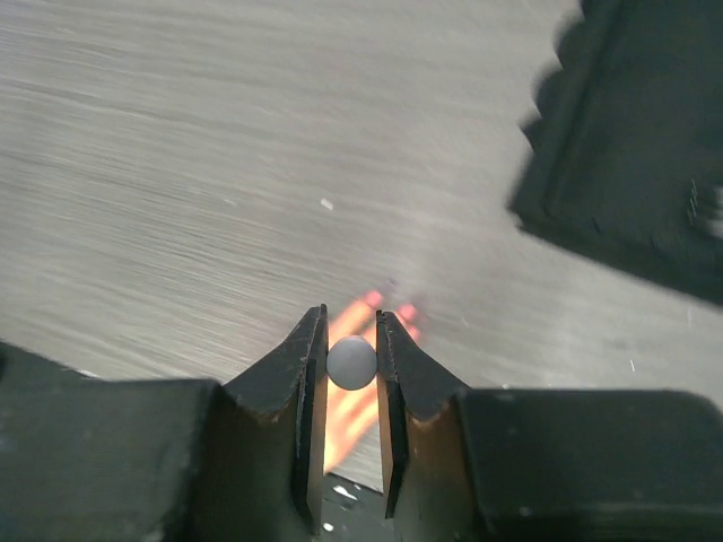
ok so the surface at (2,282) and the surface at (388,194), which one is further away from the camera in this shot
the surface at (2,282)
Estimate the distance between the camera and the surface at (96,186).
approx. 38.2 cm
In terms of distance to the camera, which is greater: the surface at (252,348) or the surface at (58,180)?
the surface at (58,180)
